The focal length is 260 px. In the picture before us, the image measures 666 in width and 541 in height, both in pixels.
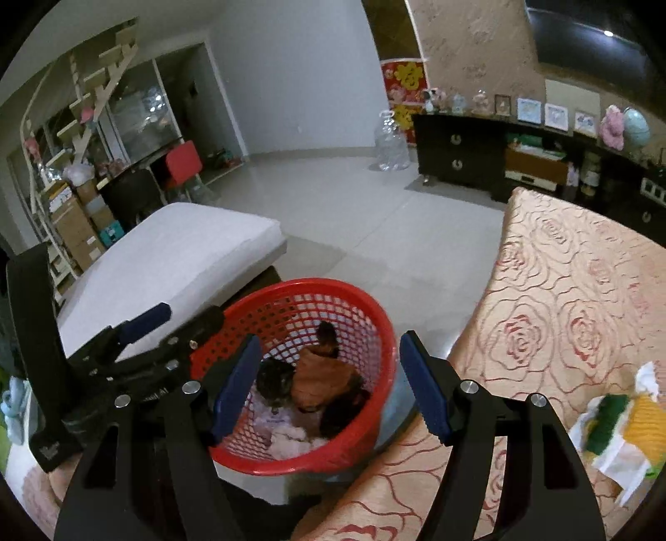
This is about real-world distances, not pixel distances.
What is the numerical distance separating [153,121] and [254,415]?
3.604 m

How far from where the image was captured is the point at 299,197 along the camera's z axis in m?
1.719

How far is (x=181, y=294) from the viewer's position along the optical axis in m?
0.407

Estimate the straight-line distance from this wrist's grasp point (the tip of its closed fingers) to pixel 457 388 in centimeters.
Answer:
7.0

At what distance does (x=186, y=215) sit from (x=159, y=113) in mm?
2984

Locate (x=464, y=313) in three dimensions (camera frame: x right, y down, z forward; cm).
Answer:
(41.7, 12.3, 71.7)

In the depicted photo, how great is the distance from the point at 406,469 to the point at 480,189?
4.784 ft

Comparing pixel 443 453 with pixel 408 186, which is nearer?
pixel 443 453

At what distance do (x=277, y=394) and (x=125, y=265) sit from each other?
2.032 ft

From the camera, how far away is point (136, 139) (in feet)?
7.085

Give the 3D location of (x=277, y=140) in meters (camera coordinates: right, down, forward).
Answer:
(-0.631, -1.575, 2.703)

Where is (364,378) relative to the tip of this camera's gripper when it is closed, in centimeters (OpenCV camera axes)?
(3.7, 8.0, 13.9)

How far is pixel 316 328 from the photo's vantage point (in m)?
0.300

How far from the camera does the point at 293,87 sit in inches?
79.28

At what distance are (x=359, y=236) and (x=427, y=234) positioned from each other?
1.008ft

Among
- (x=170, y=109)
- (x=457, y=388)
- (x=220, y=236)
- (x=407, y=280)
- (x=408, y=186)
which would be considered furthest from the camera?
(x=170, y=109)

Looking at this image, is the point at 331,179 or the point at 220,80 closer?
the point at 331,179

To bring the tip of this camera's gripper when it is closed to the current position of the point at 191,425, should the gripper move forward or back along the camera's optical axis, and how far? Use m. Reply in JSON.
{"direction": "back", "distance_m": 0.074}

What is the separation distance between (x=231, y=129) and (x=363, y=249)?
10.454 ft

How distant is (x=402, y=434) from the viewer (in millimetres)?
192

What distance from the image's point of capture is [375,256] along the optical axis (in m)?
1.028

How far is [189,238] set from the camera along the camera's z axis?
0.555 meters

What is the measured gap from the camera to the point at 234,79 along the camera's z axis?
7.808 ft

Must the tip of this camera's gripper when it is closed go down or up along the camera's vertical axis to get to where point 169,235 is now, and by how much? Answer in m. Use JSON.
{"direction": "up", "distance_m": 0.143}

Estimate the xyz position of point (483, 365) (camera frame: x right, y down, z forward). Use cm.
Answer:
(15.3, 9.2, 21.4)

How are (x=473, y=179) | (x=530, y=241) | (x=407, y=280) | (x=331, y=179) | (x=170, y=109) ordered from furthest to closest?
(x=170, y=109), (x=331, y=179), (x=473, y=179), (x=407, y=280), (x=530, y=241)

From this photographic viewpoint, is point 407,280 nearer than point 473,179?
Yes
